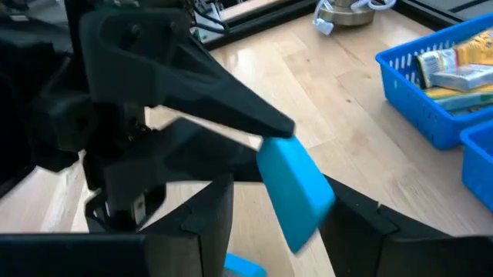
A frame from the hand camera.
- sideways move needed to align with the small light-blue rubbery block at 302,196?
- 0.5 cm right
